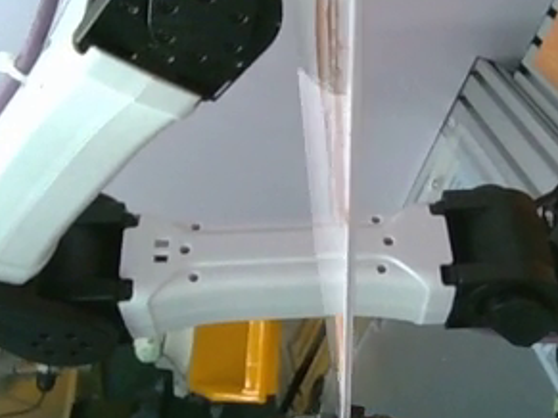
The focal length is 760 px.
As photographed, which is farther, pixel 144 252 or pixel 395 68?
pixel 395 68

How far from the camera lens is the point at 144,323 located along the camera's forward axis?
0.449 metres

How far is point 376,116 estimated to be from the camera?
0.771 meters

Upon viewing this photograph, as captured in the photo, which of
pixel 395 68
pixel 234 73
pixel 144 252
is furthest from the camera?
pixel 395 68

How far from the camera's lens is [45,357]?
17.78 inches

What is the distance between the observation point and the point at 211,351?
1.031 metres

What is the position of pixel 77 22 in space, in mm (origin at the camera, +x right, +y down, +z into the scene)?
(-76, -71, 290)

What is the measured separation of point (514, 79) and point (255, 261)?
368 mm

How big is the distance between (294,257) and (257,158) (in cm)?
34.8

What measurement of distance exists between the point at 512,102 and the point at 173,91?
0.463m

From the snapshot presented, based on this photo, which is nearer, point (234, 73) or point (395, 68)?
point (234, 73)

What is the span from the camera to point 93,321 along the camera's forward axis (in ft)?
1.424

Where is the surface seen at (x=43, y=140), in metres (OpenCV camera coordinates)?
(-0.100, -0.029, 0.330)

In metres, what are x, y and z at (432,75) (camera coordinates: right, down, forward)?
(0.156, -0.135, 0.752)

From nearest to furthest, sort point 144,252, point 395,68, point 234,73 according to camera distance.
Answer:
point 234,73 < point 144,252 < point 395,68

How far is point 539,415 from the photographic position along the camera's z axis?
57.2 cm

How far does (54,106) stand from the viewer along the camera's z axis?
0.311 m

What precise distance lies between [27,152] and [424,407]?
520 mm

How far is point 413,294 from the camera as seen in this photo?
0.443m

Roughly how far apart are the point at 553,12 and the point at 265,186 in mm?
339

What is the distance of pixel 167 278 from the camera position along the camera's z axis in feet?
1.443

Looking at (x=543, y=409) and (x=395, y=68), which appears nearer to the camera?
(x=543, y=409)

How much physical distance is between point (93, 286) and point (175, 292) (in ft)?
0.150
